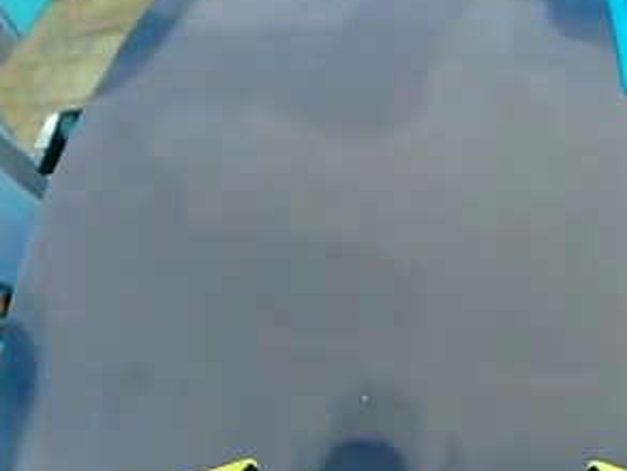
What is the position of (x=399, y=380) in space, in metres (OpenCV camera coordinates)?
(0.066, 0.113, 0.337)

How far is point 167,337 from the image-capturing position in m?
0.380

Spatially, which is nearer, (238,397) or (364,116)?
(238,397)

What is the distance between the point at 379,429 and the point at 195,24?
524mm

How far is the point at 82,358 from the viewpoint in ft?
1.265

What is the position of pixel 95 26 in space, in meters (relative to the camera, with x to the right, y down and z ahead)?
(-1.088, -1.005, 1.810)

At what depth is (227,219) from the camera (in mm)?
414

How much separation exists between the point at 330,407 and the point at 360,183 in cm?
19.8

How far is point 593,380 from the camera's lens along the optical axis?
1.015ft

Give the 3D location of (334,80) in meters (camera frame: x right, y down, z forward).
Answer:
(0.016, -0.165, 0.463)

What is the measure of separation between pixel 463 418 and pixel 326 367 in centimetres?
11.7

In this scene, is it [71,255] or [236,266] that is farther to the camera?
[71,255]

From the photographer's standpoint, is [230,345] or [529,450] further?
[230,345]

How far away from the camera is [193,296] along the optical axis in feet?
1.280

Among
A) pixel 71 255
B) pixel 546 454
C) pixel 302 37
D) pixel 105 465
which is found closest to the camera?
pixel 546 454

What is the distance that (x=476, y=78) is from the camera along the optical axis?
443 mm

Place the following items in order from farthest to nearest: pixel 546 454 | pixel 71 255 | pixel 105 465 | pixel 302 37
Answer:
pixel 302 37, pixel 71 255, pixel 105 465, pixel 546 454

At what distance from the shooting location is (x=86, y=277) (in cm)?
41.7

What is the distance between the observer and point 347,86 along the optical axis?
45.7 cm

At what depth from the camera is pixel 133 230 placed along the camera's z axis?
16.82 inches

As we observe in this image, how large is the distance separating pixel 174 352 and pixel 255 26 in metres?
0.384

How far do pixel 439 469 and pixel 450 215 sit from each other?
217mm

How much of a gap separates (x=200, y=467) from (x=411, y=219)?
28.0 cm
